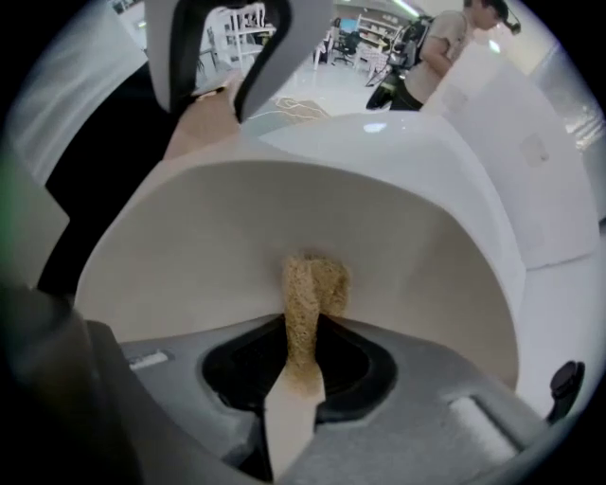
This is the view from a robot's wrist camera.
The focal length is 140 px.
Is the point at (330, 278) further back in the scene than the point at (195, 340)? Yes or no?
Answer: Yes
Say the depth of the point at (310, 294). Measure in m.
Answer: About 0.095 meters
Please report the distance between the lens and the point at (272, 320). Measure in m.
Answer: About 0.089 meters
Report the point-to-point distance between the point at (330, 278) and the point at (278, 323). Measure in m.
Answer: About 0.048 meters
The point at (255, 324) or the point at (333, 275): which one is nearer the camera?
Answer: The point at (255, 324)
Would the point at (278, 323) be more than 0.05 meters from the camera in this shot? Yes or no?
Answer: Yes
